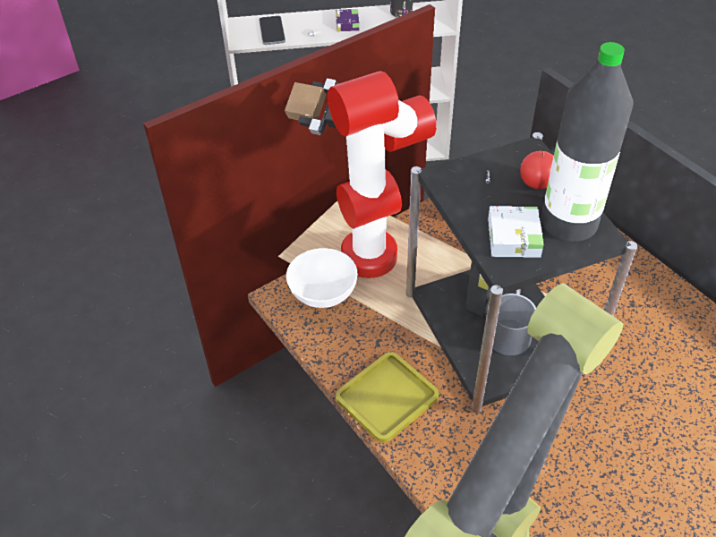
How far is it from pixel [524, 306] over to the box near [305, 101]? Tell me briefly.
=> approx 0.60 m
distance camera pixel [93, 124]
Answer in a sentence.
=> I'd say 3.12 m.
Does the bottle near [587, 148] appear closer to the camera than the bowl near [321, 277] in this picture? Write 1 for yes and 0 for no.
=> 1
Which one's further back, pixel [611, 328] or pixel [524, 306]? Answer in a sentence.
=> I think pixel [524, 306].
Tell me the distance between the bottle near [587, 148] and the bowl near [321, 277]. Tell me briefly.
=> 0.67 m
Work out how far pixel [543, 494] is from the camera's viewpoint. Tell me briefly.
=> 1.33 m, roughly.
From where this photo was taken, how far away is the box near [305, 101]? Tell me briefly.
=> Depth: 1.68 m.
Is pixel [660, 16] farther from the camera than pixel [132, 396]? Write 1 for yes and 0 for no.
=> 1
